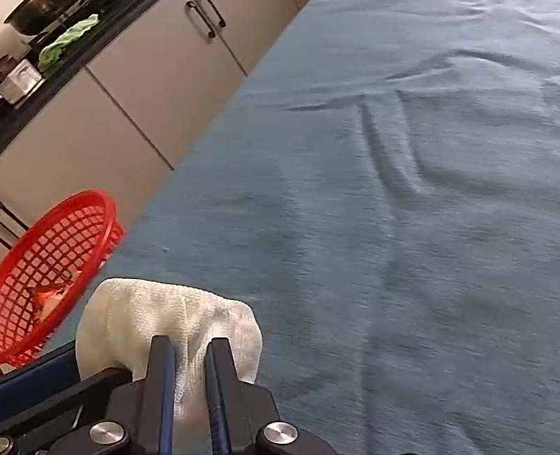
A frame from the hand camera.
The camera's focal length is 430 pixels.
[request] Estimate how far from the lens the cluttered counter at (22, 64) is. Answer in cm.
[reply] around 78.0 centimetres
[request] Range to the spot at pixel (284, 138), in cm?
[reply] around 31.7 centimetres
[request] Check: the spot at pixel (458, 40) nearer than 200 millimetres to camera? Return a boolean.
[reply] false
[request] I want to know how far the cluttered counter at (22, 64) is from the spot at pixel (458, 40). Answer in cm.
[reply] around 88.8 centimetres
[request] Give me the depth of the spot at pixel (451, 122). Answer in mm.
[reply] around 251 millimetres
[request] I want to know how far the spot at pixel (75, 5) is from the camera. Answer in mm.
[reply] around 1008 millimetres
